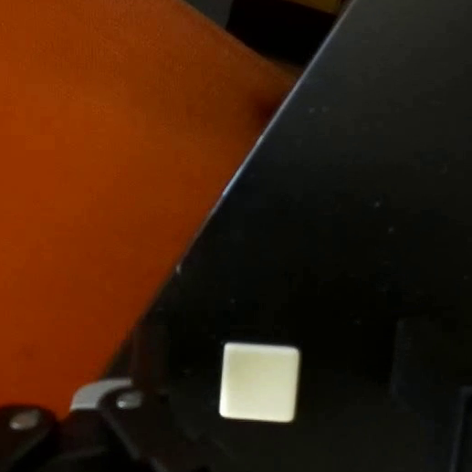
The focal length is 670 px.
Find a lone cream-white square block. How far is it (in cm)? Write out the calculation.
Pixel: (260, 382)
Edges: (220, 379), (297, 385)
Size in the image = sqrt((297 - 220)**2 + (385 - 379)**2) = 77 px
Physical size ~ 2.0 cm
Distance = focal length * physical size / size in the image = 670 * 2.0 / 77 = 17.4 cm
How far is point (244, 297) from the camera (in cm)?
17.2
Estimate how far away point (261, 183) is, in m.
0.168
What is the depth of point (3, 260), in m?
0.617
